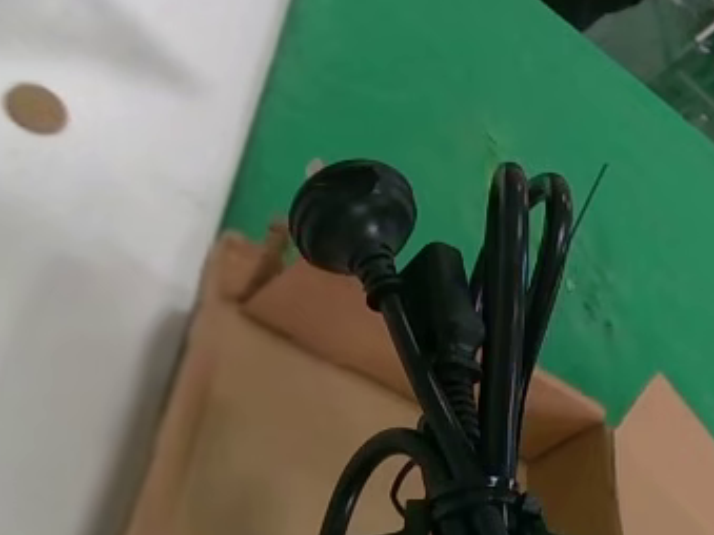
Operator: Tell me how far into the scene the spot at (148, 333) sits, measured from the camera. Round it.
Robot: Around 33 centimeters
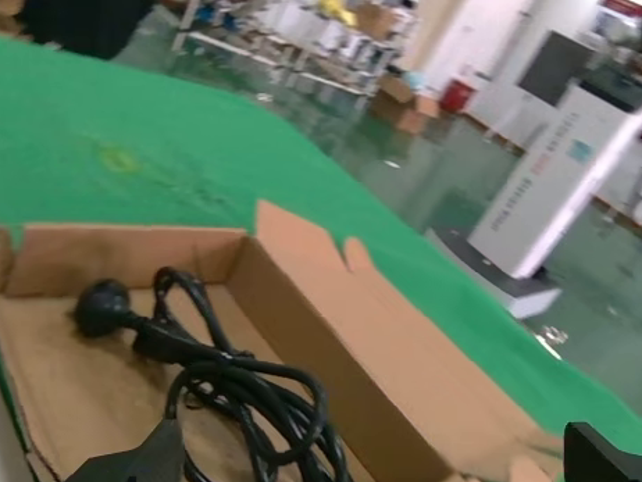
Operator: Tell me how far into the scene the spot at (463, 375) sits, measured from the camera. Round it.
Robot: Around 52 centimeters
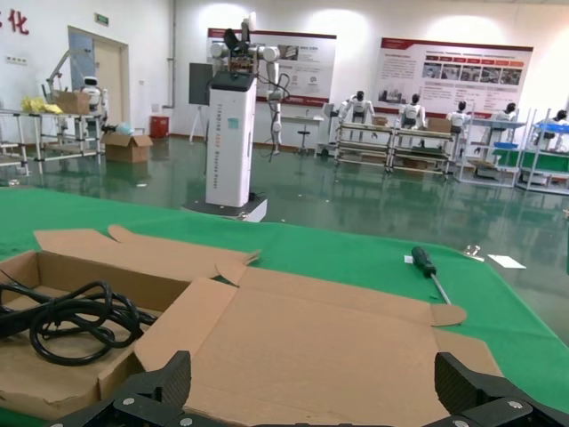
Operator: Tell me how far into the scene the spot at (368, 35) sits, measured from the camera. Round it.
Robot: Around 603 centimeters
